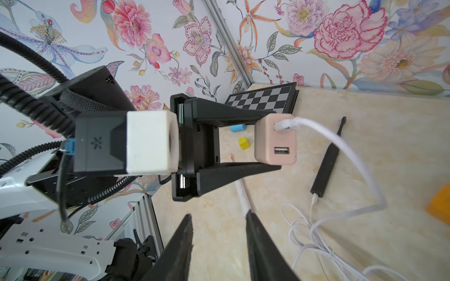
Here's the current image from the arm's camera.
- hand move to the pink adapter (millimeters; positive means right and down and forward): (47, -21, 55)
